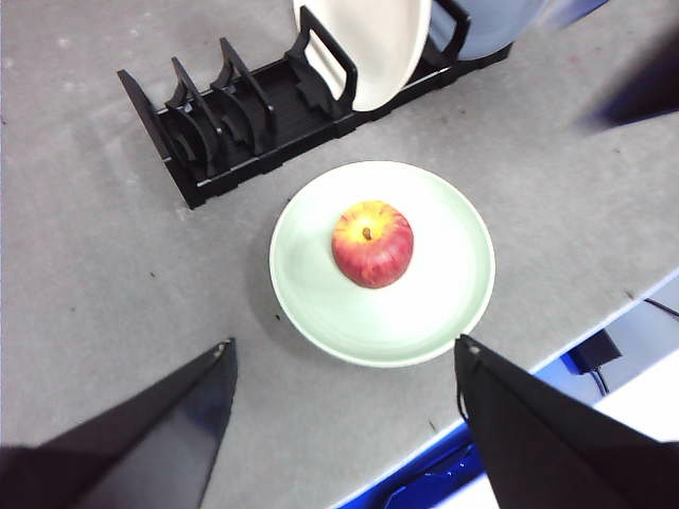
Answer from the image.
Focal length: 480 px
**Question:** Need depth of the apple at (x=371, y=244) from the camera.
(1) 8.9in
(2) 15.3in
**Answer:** (2) 15.3in

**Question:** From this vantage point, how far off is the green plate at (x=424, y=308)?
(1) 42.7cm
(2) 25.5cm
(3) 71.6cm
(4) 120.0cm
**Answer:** (1) 42.7cm

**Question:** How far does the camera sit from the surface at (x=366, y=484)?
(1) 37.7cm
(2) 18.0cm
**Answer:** (1) 37.7cm

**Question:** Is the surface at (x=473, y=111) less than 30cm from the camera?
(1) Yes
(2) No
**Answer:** (2) No

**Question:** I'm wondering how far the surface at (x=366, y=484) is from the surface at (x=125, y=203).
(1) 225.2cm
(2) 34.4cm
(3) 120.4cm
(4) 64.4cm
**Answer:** (2) 34.4cm

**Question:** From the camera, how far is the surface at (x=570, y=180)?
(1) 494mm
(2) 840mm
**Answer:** (1) 494mm

